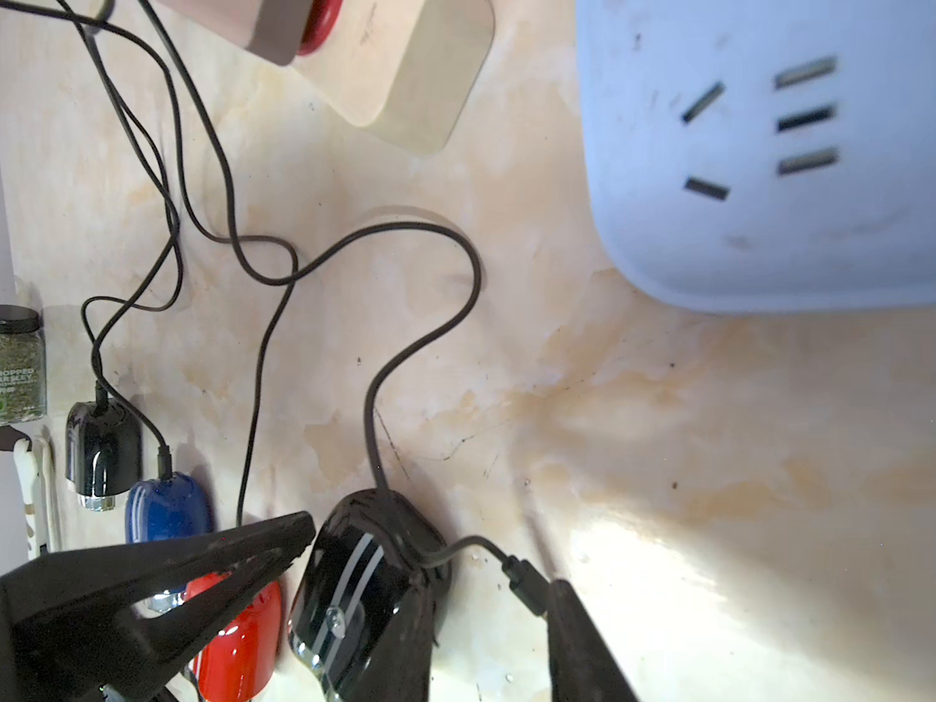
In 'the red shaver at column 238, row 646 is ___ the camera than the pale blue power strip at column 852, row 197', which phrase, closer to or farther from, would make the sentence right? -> farther from
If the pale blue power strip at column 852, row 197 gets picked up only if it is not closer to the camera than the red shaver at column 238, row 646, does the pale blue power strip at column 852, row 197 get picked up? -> no
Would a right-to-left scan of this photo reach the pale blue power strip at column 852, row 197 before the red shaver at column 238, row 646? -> yes
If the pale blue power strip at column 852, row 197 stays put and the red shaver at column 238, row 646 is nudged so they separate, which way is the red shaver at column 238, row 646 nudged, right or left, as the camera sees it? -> left
